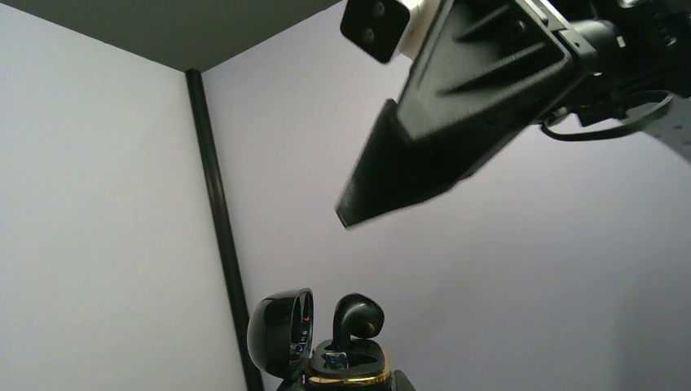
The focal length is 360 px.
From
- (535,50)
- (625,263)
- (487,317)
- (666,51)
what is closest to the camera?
(535,50)

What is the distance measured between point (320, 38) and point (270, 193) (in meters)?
0.36

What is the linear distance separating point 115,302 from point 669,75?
0.76 metres

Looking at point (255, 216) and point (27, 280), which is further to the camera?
point (255, 216)

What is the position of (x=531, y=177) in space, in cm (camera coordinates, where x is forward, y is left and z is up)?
(59.8, -31.1, 3.5)

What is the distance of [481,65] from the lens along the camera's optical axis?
13.6 centimetres

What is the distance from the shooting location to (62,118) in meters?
0.60

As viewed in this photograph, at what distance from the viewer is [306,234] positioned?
0.78 meters

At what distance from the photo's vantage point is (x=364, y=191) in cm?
17.6

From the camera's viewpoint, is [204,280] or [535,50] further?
[204,280]

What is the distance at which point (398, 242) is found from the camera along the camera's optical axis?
69.3cm

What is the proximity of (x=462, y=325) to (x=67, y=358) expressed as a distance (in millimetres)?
642

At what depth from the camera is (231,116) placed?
33.95 inches

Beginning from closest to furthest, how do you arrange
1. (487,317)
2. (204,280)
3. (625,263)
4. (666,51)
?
(666,51) < (625,263) < (487,317) < (204,280)

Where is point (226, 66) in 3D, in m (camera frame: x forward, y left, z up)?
(0.870, 0.299, 0.325)

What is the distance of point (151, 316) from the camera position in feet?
2.15

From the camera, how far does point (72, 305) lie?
550 mm

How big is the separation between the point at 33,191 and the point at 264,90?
47.1 centimetres

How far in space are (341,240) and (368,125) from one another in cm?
24.3

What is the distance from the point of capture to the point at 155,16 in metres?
1.50

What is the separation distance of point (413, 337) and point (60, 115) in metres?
0.75

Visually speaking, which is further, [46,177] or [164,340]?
[164,340]

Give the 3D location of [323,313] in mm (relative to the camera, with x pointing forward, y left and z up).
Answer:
(763, 55, -248)
